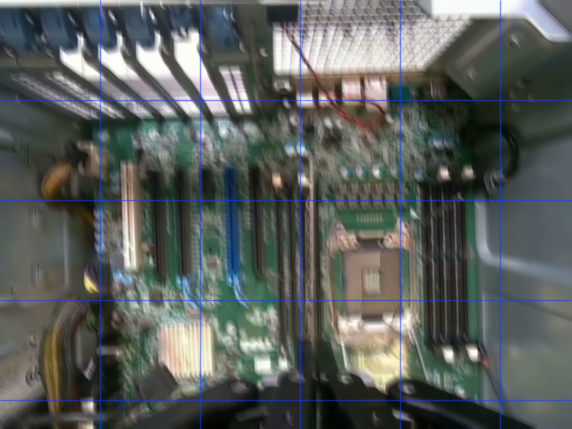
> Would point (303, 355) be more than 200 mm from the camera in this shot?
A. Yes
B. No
B
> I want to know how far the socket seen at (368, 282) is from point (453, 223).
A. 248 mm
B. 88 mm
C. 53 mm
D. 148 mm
B
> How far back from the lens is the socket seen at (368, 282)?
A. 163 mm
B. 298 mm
B
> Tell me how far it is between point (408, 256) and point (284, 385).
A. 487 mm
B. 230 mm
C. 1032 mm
B
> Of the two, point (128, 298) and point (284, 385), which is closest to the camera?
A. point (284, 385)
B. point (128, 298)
A
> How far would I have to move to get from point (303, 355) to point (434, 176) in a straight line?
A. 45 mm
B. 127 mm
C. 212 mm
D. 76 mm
C
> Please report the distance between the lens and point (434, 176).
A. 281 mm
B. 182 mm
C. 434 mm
A
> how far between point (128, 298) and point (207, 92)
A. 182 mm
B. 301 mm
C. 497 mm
A
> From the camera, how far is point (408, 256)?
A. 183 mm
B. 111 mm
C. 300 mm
C
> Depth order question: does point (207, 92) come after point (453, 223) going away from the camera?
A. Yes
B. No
B
